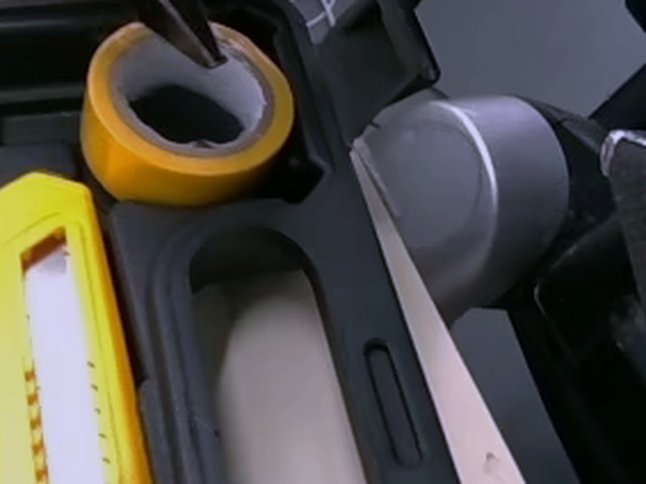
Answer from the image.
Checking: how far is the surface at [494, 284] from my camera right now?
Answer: ~0.393 metres.
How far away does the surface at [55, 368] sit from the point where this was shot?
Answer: ~0.177 metres.
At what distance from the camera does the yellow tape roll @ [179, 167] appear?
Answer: ~0.188 metres.
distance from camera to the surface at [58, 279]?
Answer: ~0.189 metres.
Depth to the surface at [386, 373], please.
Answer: ~0.177 metres.
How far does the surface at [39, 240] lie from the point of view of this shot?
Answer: ~0.191 metres.
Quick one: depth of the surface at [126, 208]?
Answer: ~0.194 metres.
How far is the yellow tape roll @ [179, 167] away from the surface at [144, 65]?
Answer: ~0.035 metres.
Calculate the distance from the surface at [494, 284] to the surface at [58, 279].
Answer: ~0.242 metres.
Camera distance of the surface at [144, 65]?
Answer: ~0.208 metres.
